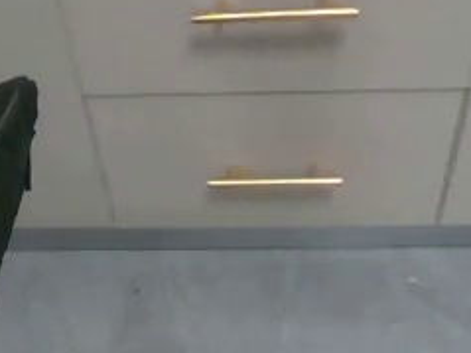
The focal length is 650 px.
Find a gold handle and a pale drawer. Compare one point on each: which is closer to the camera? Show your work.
Gold handle: pixel (328, 10), depth ~ 63.1 cm
Pale drawer: pixel (377, 137), depth ~ 75.9 cm
Comparison: 63.1 < 75.9
Answer: gold handle
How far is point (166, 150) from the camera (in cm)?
77.6
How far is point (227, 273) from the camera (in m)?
0.876
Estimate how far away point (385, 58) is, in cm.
68.3
